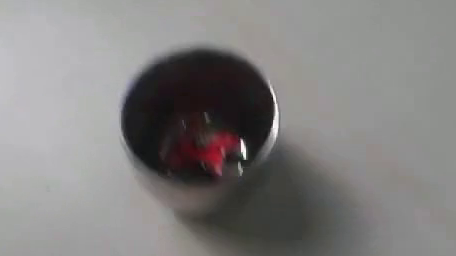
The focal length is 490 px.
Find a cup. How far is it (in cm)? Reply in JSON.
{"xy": [205, 82], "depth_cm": 22.6}
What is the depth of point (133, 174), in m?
0.266
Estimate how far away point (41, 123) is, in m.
0.273
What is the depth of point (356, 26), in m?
0.284
